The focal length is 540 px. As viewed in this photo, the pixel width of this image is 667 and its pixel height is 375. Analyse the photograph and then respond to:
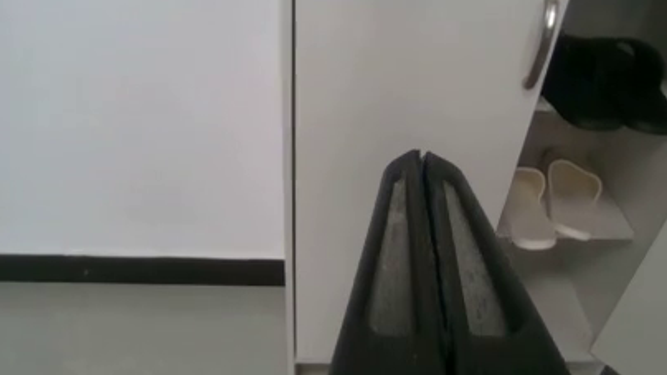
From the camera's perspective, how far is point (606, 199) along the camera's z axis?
2.020 feet

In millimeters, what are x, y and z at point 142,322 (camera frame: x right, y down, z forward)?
(-257, 184, 758)

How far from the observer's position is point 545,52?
0.366m

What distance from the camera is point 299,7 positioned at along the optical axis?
346mm

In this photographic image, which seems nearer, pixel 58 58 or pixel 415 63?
pixel 415 63

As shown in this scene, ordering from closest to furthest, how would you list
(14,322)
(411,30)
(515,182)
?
(411,30) → (515,182) → (14,322)

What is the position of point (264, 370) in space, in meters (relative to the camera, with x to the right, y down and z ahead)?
(-0.088, 0.239, 0.714)

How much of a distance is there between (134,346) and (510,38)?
61.7cm

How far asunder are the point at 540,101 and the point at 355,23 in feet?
0.669

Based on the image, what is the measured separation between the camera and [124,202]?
0.721 m

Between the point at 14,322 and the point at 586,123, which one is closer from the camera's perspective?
the point at 586,123

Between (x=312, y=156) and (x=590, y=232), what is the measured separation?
0.332 m

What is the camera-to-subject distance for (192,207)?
2.379ft

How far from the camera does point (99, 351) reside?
2.394ft

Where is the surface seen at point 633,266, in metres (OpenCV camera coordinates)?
(0.327, 0.086, 0.566)

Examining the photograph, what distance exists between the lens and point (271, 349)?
0.736 m

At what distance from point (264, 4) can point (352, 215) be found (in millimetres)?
251

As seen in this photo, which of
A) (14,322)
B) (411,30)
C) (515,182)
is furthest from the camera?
(14,322)

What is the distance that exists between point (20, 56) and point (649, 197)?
26.83 inches

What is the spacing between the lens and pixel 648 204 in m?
0.546

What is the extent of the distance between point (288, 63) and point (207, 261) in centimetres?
47.2

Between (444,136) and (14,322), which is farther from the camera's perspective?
(14,322)

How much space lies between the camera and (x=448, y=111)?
0.400 metres
